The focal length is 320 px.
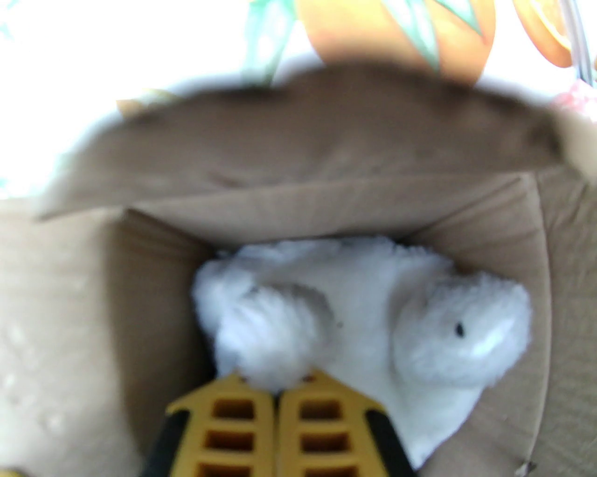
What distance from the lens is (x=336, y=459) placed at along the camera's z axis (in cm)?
4.4

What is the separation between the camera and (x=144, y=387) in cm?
6.7

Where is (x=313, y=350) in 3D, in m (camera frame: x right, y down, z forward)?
(0.009, 0.034, 0.078)

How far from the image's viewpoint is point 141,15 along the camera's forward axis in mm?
250

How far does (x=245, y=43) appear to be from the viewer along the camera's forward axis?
0.949ft

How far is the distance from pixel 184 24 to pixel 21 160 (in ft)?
1.104

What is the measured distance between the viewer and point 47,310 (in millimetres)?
55

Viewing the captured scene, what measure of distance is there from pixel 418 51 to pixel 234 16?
213 mm

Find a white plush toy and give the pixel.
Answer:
[373,336]

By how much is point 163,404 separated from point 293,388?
0.125 ft

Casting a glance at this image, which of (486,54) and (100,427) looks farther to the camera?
(486,54)

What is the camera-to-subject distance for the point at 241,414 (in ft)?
0.229

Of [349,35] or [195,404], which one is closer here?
[195,404]

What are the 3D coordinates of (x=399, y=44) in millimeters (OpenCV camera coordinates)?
(138, -207, 290)

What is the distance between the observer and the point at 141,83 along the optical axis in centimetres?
30.6

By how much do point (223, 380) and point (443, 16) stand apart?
0.402 m

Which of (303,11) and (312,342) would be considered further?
(303,11)

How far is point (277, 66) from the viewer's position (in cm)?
31.0
